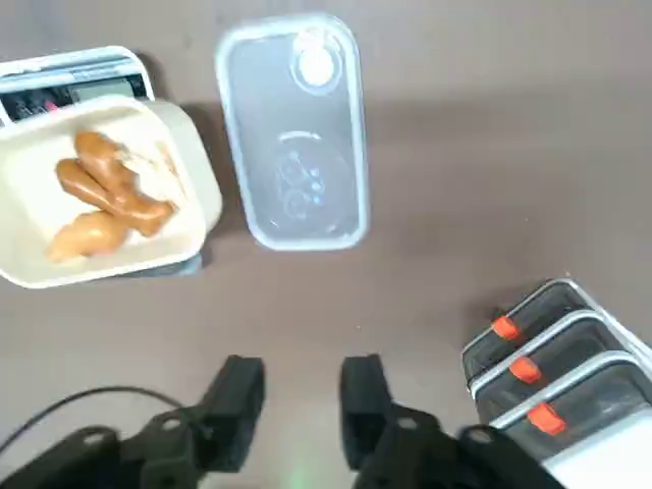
- pixel x=352, y=412 distance from viewpoint: 10.5 cm.
- shallower of pixel x=271, y=229 and pixel x=463, y=40: Pixel x=463, y=40.
- which farther pixel x=174, y=433 or pixel x=99, y=154: Pixel x=99, y=154.
- range to pixel x=312, y=201: 35.7 cm.
- pixel x=301, y=194 distance from lens: 35.6 cm.
- pixel x=99, y=154 / pixel x=312, y=201 distance: 17.4 cm.
